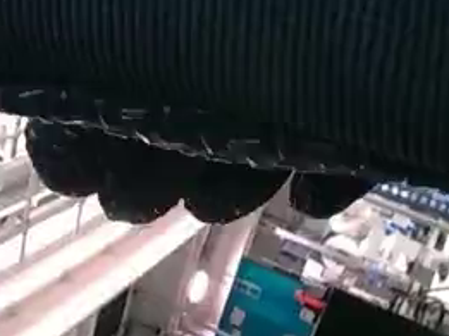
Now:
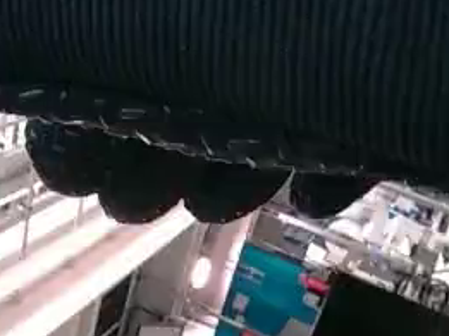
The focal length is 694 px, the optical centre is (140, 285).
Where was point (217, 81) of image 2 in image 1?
on the gripper
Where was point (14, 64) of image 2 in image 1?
on the gripper
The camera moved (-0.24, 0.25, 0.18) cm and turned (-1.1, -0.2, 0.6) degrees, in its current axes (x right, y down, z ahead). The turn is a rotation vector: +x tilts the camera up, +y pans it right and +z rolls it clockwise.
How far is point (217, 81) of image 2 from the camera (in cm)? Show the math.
Match in image 1: it moves with the camera, so can't triangulate
Depth by eye ~ 6.1 cm
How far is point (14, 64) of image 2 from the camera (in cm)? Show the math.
Match in image 1: it moves with the camera, so can't triangulate
Depth by eye ~ 6.9 cm
